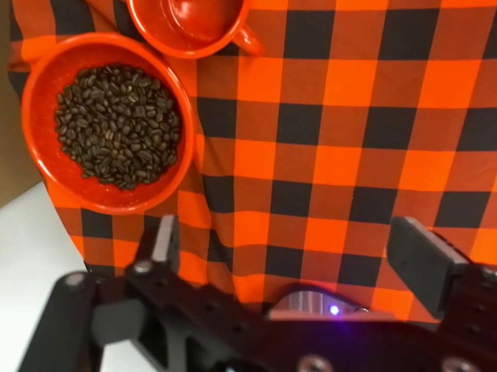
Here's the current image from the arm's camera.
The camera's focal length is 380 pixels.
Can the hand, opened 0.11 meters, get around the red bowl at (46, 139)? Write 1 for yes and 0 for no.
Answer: 0
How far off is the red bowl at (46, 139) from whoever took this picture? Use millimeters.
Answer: 375
